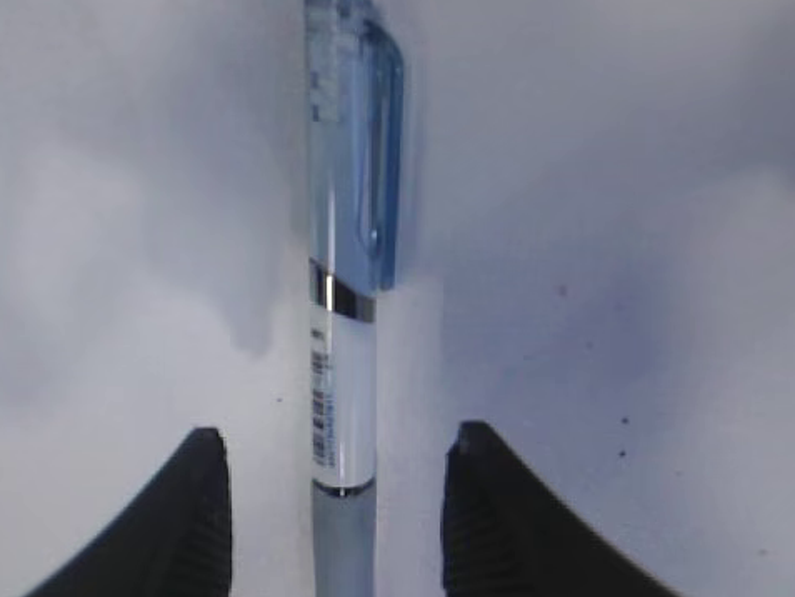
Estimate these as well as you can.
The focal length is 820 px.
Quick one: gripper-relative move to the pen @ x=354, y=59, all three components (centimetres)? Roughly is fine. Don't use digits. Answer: right: zero centimetres; up: five centimetres; forward: three centimetres
